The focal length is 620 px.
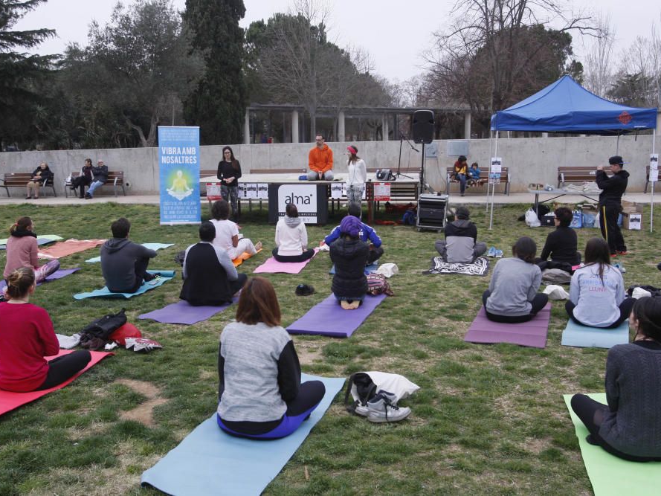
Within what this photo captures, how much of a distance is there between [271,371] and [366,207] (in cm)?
1209

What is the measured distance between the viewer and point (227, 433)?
4150mm

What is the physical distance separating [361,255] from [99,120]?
94.4 feet

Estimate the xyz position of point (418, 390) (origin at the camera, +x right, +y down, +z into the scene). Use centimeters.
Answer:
(70, 113, 492)

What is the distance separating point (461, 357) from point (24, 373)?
12.1 ft

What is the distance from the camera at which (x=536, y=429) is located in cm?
426

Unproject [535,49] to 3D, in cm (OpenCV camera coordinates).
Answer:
(843, -816, 2553)

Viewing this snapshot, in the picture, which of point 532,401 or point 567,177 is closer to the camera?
point 532,401

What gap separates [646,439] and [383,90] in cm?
4001

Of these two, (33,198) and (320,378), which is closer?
(320,378)

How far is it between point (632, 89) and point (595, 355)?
1597 inches

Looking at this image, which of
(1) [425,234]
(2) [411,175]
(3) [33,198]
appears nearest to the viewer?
(1) [425,234]

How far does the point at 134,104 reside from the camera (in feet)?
86.2

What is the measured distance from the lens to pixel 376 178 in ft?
45.3

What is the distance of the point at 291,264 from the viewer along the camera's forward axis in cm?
976

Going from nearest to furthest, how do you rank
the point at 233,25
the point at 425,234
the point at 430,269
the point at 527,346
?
the point at 527,346 < the point at 430,269 < the point at 425,234 < the point at 233,25

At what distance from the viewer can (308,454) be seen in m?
3.93

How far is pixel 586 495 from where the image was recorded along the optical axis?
137 inches

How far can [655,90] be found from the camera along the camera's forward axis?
39029 mm

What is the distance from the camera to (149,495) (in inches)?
139

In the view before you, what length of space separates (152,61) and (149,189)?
29.0 feet

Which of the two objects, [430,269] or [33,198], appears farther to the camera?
[33,198]

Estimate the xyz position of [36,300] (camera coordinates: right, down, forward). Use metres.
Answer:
(-3.75, 0.66, 7.87)
